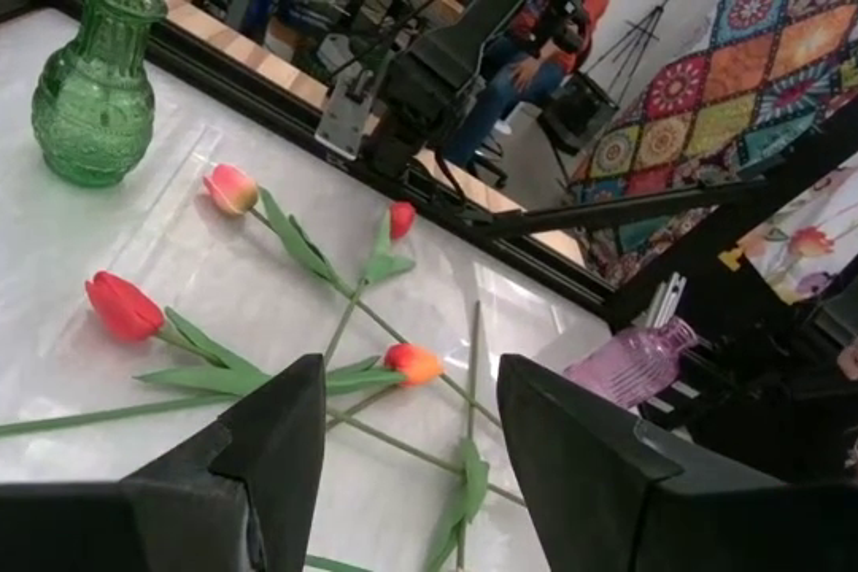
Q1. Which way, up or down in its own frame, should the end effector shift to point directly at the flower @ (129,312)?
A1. down

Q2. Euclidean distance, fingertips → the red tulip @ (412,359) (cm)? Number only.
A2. 28.0

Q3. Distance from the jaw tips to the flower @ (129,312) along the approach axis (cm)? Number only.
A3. 17.2

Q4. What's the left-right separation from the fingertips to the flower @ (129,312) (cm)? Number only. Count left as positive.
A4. +14.5

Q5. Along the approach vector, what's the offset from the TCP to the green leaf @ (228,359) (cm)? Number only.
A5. 19.3

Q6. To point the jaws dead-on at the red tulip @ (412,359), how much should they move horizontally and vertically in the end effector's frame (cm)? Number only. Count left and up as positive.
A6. (-2.4, -12.5)

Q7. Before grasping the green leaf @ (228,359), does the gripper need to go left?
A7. Yes

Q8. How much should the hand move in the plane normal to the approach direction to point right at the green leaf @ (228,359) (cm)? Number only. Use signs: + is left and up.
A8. (+9.8, -9.6)

